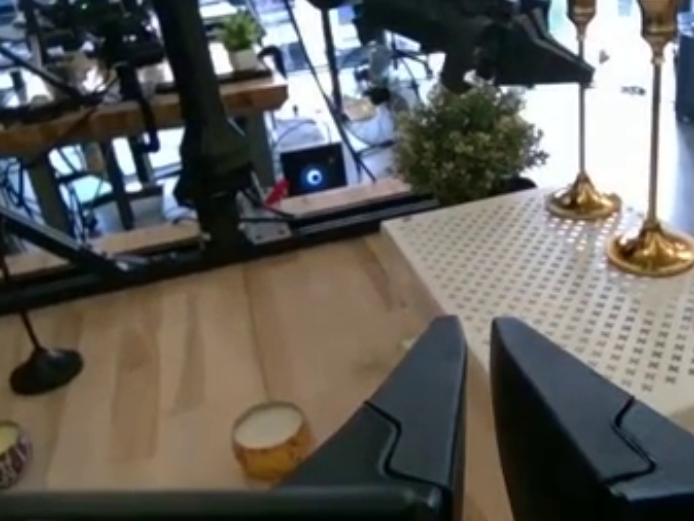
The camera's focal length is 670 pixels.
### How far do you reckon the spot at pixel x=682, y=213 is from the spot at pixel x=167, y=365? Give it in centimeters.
242.5 centimeters

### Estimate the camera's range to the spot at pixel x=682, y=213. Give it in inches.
100.7 inches

